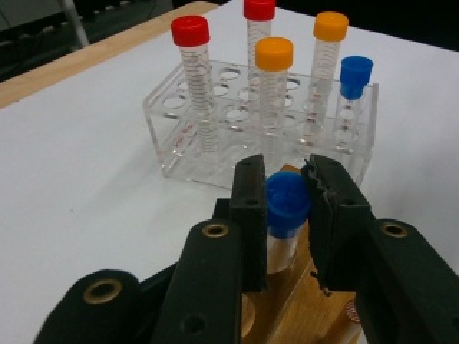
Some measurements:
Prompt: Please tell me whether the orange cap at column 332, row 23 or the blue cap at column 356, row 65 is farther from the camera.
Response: orange cap

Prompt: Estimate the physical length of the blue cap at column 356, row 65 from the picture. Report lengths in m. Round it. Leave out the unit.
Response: 0.02

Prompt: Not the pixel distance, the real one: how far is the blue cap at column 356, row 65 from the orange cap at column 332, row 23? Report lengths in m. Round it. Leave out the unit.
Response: 0.05

